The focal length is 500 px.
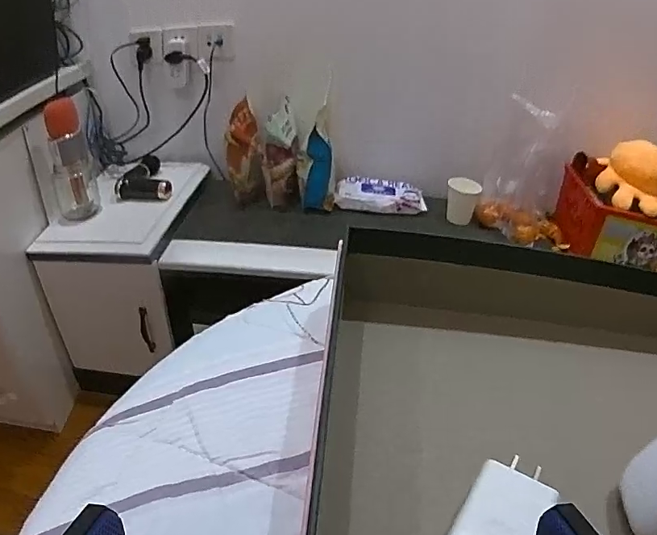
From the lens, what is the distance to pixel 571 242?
3.305ft

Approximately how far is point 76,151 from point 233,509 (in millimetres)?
906

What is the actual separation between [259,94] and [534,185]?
641 millimetres

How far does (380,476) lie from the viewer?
0.218 metres

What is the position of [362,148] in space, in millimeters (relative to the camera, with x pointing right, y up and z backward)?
(77, 278, -1127)

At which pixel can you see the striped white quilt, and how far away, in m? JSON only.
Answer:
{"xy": [177, 448], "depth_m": 0.228}

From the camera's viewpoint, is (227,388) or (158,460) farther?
(227,388)

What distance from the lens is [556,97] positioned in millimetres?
986

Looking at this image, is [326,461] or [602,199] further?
[602,199]

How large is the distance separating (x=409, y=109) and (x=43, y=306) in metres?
0.912

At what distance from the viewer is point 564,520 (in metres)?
0.088

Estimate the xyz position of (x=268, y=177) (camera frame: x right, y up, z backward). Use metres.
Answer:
(-0.126, 0.194, -1.055)

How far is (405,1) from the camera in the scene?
930mm

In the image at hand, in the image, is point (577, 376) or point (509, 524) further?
point (577, 376)

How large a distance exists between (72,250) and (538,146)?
94.8cm

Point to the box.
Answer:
(330, 400)

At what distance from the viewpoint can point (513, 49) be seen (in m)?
0.948

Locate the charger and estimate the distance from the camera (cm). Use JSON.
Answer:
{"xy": [493, 528], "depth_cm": 17.4}

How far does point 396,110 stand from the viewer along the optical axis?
1.066m

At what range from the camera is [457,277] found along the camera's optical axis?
296 mm
